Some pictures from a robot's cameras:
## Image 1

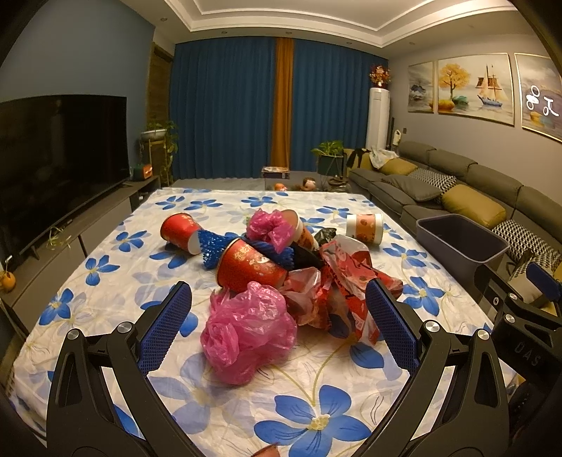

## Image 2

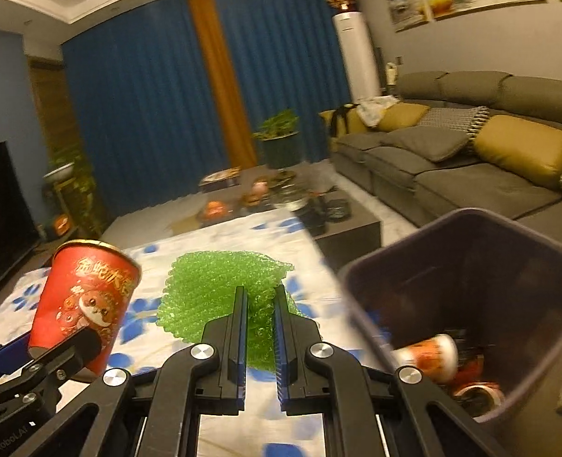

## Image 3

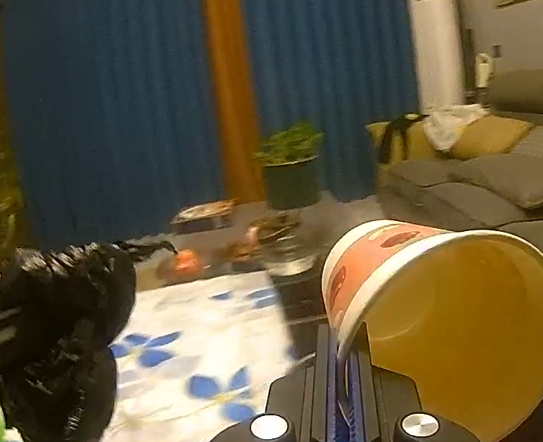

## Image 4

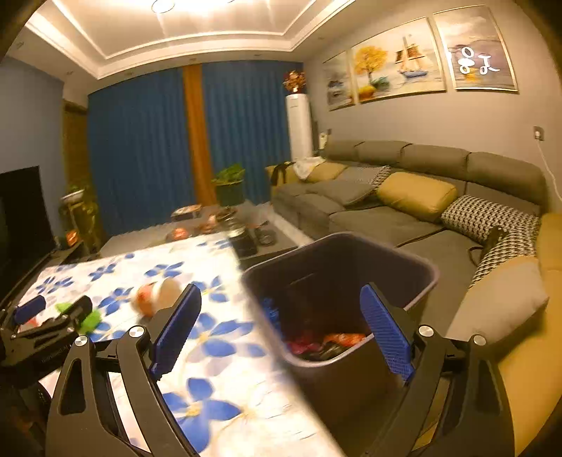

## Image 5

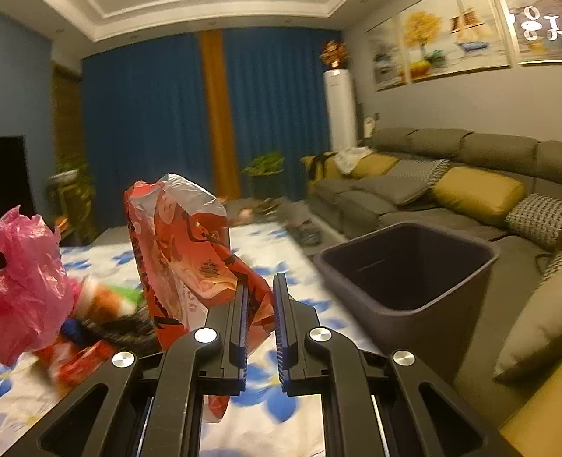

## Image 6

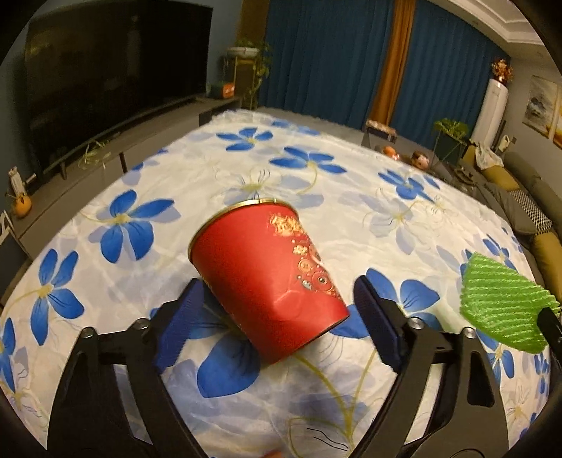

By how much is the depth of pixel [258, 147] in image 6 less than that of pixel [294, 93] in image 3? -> 2998 millimeters
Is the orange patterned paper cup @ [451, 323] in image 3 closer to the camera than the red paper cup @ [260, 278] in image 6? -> no
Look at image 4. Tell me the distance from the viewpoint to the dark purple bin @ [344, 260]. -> about 419 millimeters
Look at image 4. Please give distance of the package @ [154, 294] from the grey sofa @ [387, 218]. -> about 1442 millimeters
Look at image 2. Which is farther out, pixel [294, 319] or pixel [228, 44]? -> pixel [228, 44]
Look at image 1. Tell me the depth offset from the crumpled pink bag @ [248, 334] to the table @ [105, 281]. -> about 103 millimeters
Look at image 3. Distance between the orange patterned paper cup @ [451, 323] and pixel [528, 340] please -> about 32 millimeters
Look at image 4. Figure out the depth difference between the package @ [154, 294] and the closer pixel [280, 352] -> about 90 millimeters
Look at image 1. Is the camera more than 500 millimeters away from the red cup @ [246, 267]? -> no
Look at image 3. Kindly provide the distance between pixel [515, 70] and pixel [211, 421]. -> about 2860 millimeters
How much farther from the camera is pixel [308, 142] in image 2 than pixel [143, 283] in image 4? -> 2920 millimeters
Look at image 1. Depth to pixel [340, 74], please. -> about 2807 millimeters
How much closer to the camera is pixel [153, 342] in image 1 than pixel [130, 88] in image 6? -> 788 millimeters
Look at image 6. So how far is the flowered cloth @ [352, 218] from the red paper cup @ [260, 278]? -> about 158 millimeters
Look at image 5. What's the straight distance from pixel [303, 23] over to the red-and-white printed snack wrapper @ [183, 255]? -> about 3903 millimeters
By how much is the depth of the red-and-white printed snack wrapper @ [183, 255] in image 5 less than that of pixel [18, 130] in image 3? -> 3062 millimeters
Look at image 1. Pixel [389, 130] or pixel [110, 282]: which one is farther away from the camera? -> pixel [389, 130]
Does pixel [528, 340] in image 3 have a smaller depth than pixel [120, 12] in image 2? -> yes
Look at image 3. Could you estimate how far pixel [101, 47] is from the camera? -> about 3110 millimeters
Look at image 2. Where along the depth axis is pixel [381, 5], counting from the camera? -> about 2297 millimeters
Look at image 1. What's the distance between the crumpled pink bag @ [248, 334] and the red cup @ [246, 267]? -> about 110 millimeters
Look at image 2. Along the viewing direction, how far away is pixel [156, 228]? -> about 2552 millimeters
